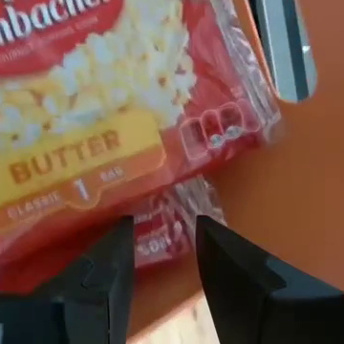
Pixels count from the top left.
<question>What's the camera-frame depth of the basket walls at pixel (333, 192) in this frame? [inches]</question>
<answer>Somewhere near 5.1 in.</answer>
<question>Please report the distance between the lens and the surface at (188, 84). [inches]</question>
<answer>It's about 4.3 in away.</answer>
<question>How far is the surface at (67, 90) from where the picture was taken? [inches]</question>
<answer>About 3.7 in from the camera.</answer>
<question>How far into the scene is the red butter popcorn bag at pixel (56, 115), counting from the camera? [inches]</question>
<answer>Estimated at 3.7 in.</answer>
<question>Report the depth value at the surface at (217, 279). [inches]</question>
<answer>I'd estimate 3.4 in.</answer>
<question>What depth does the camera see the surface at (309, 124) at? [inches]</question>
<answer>The camera is 5.4 in from the surface at (309, 124).</answer>
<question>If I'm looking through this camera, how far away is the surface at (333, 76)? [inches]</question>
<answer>Close to 5.1 in.</answer>
